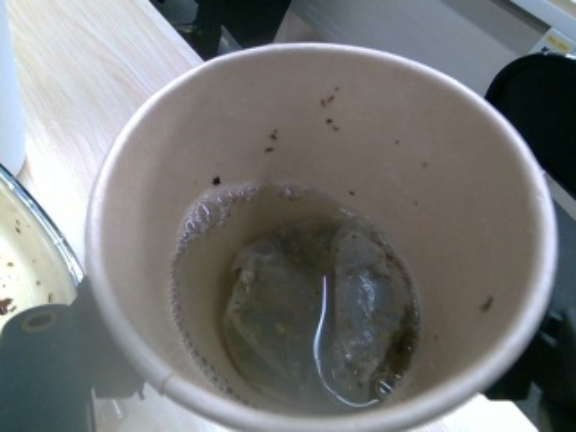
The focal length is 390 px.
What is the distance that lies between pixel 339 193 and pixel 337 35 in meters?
1.651

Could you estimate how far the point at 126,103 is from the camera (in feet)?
1.222

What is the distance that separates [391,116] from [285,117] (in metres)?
0.030

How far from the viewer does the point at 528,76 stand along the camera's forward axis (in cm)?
72.3

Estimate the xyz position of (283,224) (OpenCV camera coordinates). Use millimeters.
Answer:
(-2, 3, 144)

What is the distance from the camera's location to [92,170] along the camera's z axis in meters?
0.311

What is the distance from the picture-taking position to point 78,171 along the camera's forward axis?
304mm

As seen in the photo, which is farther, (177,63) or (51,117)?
(177,63)

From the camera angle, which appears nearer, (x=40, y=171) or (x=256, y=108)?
(x=256, y=108)

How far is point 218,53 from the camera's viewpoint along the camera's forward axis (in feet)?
5.441

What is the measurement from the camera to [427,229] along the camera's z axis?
0.111 metres

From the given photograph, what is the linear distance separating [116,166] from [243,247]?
0.222 feet

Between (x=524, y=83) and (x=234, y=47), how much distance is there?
116.1 cm

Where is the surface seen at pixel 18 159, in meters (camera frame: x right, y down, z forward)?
(-0.198, -0.042, 0.272)

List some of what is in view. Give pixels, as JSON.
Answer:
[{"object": "cup", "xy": [317, 234]}, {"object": "wet tea bag", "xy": [317, 319]}]

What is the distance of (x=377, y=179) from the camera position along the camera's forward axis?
0.124 meters

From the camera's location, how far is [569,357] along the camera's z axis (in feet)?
0.215

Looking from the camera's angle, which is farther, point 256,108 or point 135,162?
point 256,108
